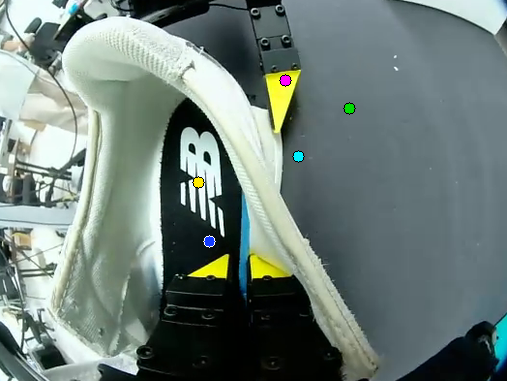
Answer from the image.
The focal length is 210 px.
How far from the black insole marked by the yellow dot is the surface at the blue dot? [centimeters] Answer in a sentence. They're about 3.5 centimeters apart.
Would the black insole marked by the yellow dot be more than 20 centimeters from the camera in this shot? no
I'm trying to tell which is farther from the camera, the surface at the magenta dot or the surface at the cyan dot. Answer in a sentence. It would be the surface at the cyan dot.
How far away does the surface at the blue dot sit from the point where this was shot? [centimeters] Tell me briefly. Looks like 11.5 centimeters.
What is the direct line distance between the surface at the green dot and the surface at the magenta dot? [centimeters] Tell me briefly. Somewhere around 5.9 centimeters.
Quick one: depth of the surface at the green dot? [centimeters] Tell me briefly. Maybe 12.5 centimeters.
